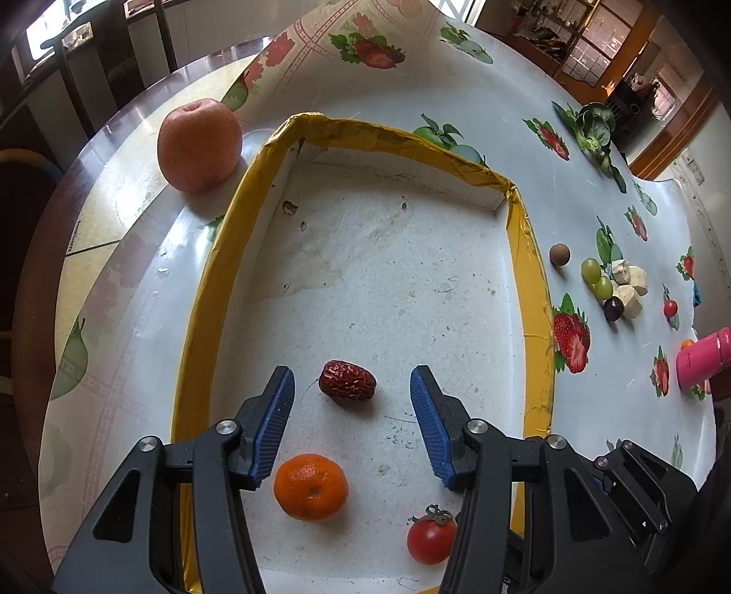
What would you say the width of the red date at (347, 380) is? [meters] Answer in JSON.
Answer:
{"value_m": 0.019}
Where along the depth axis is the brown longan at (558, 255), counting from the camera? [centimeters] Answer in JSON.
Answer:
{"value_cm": 20.5}
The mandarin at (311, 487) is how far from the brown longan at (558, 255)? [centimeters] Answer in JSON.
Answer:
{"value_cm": 26.2}
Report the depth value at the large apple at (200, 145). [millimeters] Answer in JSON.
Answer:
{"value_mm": 148}
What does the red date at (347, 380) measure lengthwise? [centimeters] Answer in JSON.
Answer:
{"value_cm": 2.9}
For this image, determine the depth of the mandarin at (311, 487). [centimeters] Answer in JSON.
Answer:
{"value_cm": 10.3}
